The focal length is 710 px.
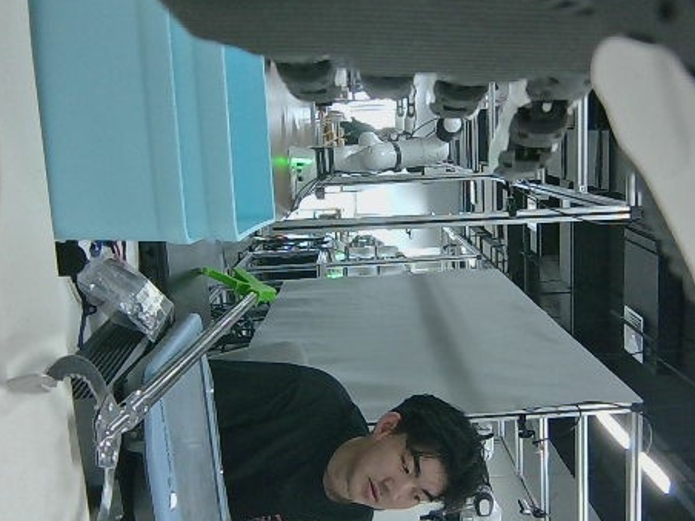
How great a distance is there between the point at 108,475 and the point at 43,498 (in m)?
0.054

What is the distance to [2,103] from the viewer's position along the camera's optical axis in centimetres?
42.1

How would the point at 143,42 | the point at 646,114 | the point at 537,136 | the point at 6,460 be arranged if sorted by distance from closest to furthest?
the point at 646,114 < the point at 537,136 < the point at 6,460 < the point at 143,42

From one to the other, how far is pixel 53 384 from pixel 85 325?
323 millimetres

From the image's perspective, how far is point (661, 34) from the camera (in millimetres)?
75

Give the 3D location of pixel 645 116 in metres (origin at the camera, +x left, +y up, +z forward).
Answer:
(-0.035, 0.017, 0.082)

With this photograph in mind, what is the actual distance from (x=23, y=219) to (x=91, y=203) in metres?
0.050

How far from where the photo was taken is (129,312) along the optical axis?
0.734 m

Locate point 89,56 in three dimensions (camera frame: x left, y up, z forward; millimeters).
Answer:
(164, 131, 463)

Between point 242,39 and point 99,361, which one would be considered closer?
point 242,39

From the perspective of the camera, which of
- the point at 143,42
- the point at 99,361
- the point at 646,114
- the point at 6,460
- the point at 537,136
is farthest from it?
the point at 99,361

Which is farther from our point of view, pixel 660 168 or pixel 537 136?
pixel 537 136

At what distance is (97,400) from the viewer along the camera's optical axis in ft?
1.597

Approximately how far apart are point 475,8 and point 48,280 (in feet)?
1.435

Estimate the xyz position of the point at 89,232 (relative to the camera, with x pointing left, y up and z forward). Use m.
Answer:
(0.172, 0.019, 0.486)

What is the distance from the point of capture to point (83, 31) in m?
0.461

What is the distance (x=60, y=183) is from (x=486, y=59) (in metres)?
0.435

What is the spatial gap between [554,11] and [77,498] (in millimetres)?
498

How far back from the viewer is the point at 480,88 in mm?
147

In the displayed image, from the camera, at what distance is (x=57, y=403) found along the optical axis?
472 mm

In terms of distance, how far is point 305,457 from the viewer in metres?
1.362

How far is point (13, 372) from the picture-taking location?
418 mm
